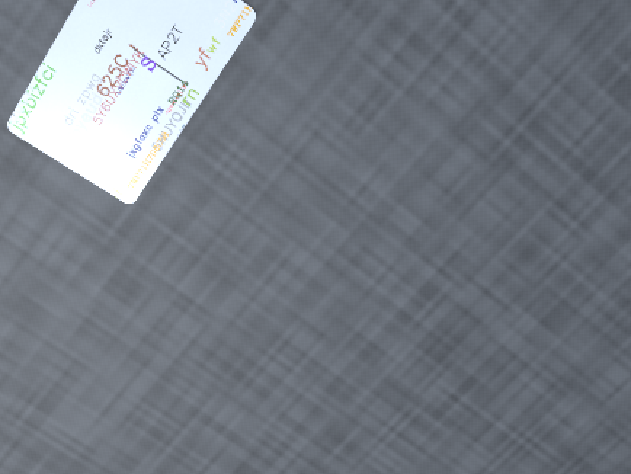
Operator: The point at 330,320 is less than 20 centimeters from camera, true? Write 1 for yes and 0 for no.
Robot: 0
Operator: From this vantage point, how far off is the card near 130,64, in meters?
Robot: It's about 0.300 meters away.
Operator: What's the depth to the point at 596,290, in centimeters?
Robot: Depth: 34.7 centimeters.
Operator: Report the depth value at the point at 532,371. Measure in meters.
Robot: I'd say 0.359 meters.
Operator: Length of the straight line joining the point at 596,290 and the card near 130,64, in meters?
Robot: approx 0.203 meters
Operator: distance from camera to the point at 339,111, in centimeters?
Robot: Its depth is about 31.3 centimeters.
